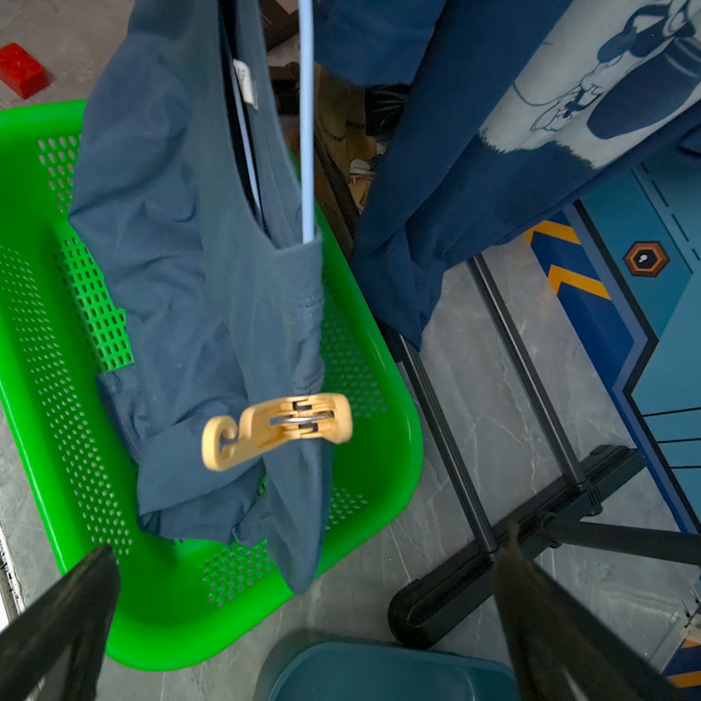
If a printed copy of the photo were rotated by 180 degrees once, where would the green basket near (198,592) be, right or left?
right

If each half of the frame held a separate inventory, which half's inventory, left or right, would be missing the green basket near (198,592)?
right

